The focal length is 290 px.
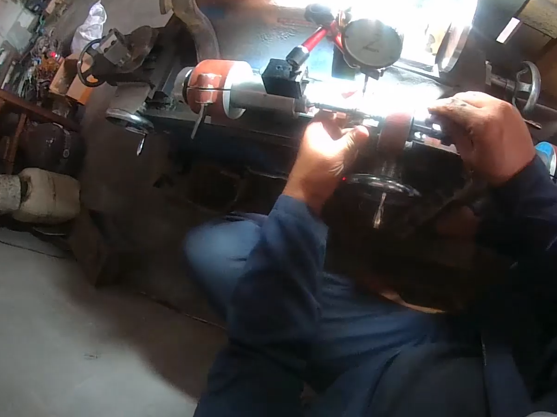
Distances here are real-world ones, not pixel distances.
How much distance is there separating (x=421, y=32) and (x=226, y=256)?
0.444 meters

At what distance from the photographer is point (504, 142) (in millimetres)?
198

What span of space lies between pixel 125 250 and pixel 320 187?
1.141 m

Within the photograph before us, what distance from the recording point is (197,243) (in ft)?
1.400

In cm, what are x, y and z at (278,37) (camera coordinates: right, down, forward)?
(-1.7, -30.3, 44.6)

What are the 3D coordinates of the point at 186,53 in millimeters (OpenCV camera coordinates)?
(-247, -368, 602)

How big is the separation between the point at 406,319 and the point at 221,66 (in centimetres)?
45.7

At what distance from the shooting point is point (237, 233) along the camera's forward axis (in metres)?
0.423

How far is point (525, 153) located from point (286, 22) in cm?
40.8

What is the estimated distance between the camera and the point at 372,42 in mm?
215

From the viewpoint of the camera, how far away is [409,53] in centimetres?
38.0

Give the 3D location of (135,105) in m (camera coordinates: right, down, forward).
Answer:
(-0.341, -0.227, 0.567)

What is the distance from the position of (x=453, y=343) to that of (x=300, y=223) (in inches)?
11.00

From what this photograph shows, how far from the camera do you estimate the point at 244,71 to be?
363 millimetres

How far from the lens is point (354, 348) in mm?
326

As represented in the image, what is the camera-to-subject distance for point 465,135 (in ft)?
0.755

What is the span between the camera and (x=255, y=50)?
492mm
